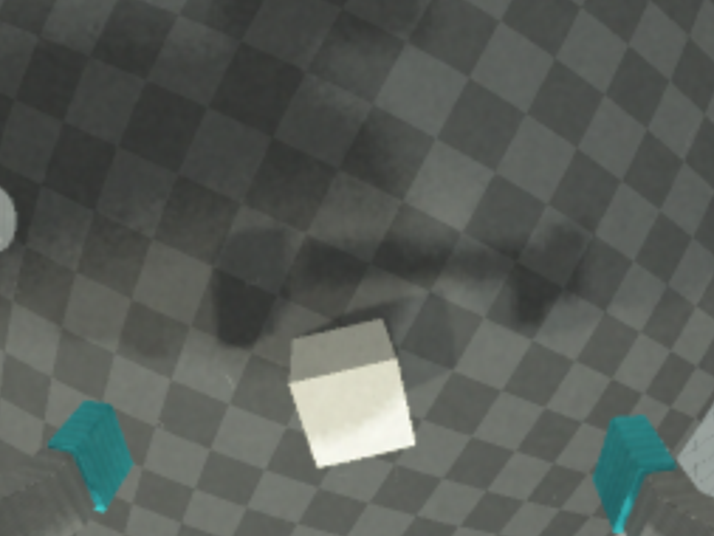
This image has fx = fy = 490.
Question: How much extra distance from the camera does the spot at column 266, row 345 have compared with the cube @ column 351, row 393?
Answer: approximately 24 mm

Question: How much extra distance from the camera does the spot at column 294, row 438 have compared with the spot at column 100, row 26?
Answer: approximately 39 mm

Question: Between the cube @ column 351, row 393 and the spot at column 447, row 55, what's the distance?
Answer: approximately 96 mm

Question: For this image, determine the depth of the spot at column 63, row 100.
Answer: approximately 121 mm

